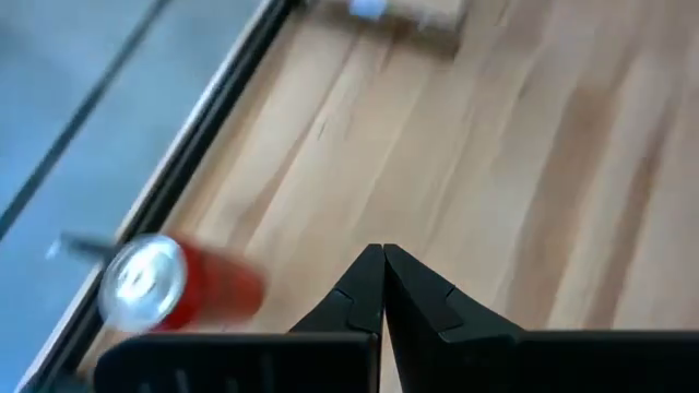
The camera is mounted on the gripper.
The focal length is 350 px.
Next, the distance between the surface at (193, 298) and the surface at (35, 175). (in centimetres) 185.5 cm
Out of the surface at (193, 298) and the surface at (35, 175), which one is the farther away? the surface at (35, 175)
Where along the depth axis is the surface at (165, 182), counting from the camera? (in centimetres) 35.7 cm
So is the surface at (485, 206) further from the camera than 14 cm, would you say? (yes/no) yes
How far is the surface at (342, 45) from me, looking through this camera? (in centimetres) 39.8 cm
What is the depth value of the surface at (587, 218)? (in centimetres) 30.2 cm
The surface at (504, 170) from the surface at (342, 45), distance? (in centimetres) 22.3 cm
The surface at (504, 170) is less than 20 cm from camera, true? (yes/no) no
